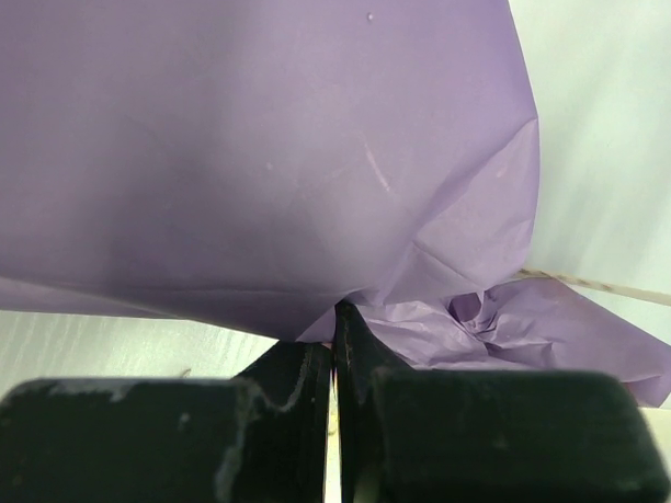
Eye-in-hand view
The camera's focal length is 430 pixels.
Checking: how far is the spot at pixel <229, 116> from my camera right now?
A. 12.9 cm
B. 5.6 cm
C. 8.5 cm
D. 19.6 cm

A

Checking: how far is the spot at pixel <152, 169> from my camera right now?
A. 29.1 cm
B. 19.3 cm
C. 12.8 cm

C

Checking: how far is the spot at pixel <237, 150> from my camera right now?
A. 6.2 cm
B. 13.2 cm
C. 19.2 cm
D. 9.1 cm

B

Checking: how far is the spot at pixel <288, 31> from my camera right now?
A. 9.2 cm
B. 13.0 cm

B

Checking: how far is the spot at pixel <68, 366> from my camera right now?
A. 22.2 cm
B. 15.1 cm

B

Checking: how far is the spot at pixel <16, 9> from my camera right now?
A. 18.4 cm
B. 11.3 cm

B

